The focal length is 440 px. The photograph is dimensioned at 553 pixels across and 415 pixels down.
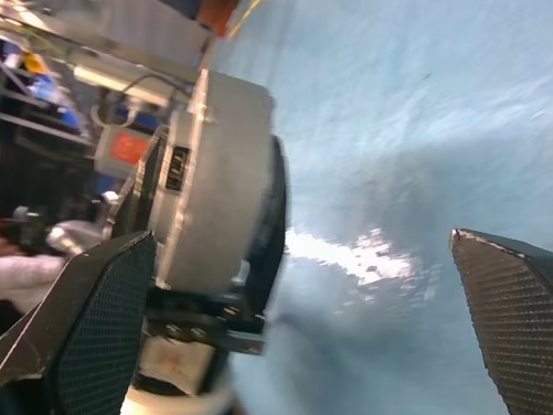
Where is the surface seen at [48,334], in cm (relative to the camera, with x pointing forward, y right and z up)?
(6.2, -3.3, -1.8)

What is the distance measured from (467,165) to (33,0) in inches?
36.75

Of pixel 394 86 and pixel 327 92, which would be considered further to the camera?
pixel 327 92

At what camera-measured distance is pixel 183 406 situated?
0.197 m

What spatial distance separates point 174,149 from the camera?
4.82 inches

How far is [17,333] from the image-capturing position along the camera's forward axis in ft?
0.215

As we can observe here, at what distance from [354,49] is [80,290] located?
300mm

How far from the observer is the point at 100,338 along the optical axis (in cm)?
7.1

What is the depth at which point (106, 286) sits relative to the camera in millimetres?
74

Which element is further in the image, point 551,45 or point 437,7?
point 437,7

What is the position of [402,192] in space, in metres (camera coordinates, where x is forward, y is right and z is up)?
(0.226, 0.064, 0.008)

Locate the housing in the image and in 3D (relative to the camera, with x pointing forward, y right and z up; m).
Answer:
[221, 178], at (0.111, -0.014, 0.007)

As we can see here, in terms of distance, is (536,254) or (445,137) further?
(445,137)

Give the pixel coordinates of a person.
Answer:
(1, 262)

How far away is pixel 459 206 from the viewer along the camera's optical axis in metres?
0.189

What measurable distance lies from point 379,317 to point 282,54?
0.378 metres

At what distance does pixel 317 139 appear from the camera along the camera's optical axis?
34.4cm

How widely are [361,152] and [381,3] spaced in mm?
113

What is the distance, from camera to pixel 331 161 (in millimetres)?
311
